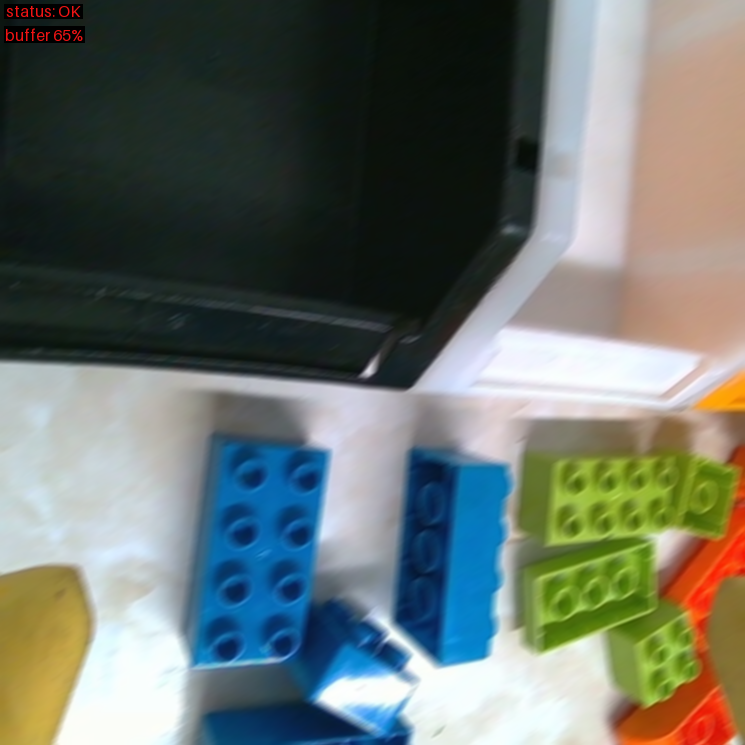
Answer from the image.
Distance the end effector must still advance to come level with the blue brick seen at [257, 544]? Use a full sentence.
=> The forward distance from the fingertips along the tool axis to the blue brick seen at [257, 544] is 0.068 metres.
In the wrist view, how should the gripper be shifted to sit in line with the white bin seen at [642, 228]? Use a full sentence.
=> The alignment correction needed for the white bin seen at [642, 228] in the gripper frame is 0.098 metres right and 0.016 metres up.
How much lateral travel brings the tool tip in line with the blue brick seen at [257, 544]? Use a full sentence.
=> The horizontal offset in the image from the tool tip to the blue brick seen at [257, 544] is 0.040 metres left.
